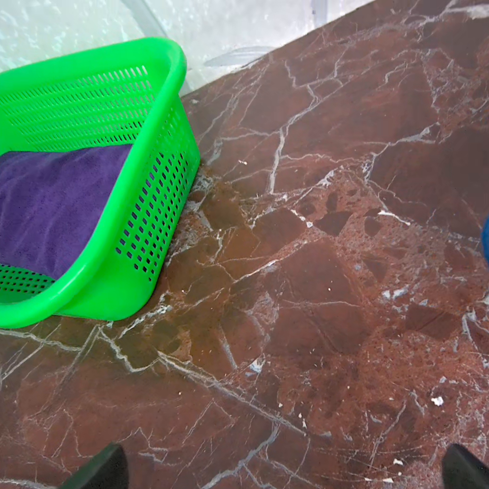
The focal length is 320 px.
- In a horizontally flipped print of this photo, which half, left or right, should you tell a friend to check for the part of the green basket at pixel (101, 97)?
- Right
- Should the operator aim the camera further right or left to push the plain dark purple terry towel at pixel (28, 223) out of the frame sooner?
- Right
